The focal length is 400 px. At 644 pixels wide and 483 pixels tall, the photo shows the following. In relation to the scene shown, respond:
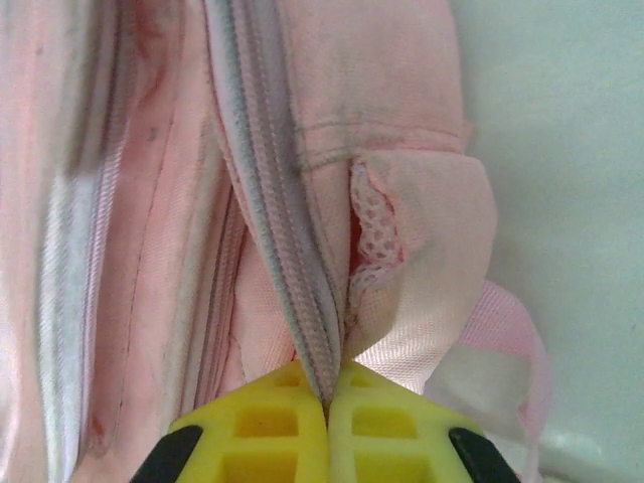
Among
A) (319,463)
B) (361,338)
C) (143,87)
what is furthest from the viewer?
(143,87)

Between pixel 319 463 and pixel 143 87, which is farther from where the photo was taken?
pixel 143 87

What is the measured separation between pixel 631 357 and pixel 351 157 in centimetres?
10.4

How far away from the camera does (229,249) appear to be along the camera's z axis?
109 mm

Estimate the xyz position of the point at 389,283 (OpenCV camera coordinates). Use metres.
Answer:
(0.015, 0.009, 0.083)

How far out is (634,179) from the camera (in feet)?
0.34

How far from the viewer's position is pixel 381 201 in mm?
83

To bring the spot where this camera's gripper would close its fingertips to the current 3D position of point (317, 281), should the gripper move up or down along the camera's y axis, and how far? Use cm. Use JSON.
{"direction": "up", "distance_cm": 2.6}

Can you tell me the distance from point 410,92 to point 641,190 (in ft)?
0.22

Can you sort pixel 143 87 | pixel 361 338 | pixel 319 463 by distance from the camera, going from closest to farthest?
pixel 319 463 → pixel 361 338 → pixel 143 87

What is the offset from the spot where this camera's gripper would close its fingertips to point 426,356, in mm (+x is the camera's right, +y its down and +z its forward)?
(25, -5, 6)

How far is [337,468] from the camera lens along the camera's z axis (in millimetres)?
54

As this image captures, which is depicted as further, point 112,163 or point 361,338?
point 112,163

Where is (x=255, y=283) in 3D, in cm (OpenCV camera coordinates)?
(-1.7, 1.1, 10.4)

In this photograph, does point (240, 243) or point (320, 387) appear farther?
point (240, 243)

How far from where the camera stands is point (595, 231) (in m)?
0.11

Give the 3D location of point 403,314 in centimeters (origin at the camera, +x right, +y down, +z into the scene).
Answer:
(1.8, 1.6, 8.8)

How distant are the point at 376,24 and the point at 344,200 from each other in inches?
1.70

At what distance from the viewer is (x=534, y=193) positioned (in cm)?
11.8

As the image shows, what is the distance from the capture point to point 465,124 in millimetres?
123

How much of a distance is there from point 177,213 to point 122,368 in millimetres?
60

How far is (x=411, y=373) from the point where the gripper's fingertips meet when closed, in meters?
0.02

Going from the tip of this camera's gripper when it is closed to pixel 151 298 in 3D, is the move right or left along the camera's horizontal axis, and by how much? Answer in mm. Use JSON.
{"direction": "left", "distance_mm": 50}

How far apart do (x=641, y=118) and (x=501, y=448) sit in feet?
0.36

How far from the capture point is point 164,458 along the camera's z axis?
0.183 feet

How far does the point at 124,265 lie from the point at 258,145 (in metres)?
0.07

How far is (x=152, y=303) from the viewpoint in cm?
11.5
